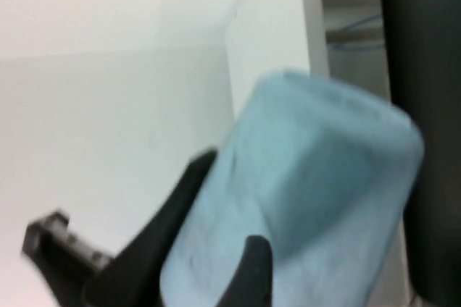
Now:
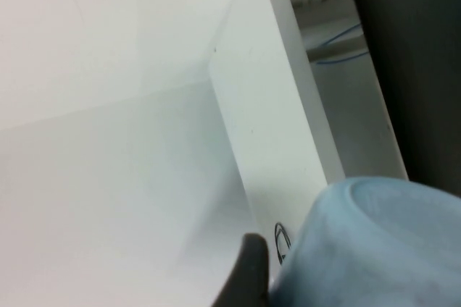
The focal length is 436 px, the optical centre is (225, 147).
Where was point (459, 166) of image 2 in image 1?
[446, 160]
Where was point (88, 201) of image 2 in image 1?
[88, 141]
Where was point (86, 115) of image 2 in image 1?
[99, 57]
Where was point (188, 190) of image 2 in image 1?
[185, 148]
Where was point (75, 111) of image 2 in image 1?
[89, 51]
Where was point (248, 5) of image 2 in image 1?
out of view
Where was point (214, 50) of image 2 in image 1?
[235, 16]
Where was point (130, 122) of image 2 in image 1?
[140, 72]
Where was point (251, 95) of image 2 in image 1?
[263, 66]
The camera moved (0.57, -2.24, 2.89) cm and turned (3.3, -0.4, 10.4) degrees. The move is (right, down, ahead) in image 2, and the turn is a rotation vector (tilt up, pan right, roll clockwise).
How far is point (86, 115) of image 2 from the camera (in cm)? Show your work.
Match in image 1: (99, 57)
Lens distortion: small
With the camera's turn undone = (99, 57) rotated by (-3.3, 0.4, -10.4) degrees = (92, 107)
Shift in y = 107 − 115 = -8 px, too small to triangulate
Depth ≈ 108.4 cm
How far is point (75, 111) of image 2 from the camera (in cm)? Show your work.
Match in image 1: (89, 51)
Lens distortion: small
With the camera's turn undone = (89, 51) rotated by (-3.3, 0.4, -10.4) degrees = (81, 103)
Shift in y = 103 − 111 = -8 px, too small to triangulate
Depth ≈ 109.1 cm
